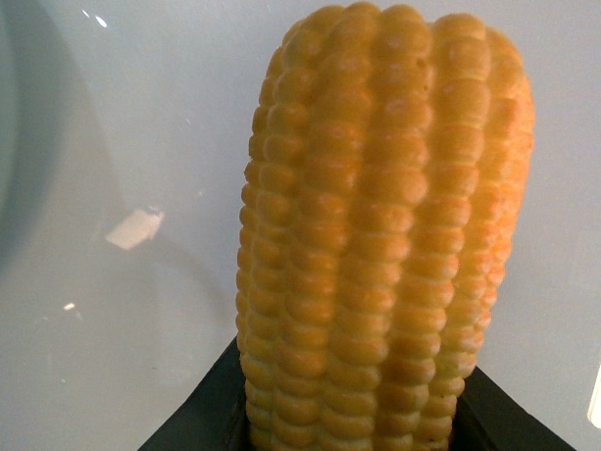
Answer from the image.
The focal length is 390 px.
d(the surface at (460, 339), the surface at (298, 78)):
0.048 metres.
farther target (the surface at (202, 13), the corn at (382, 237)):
The surface at (202, 13).
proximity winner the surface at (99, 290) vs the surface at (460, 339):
The surface at (460, 339).
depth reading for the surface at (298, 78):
0.060 metres.
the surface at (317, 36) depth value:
0.061 metres.
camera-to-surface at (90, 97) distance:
0.195 metres.
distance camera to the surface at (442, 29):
0.058 metres.
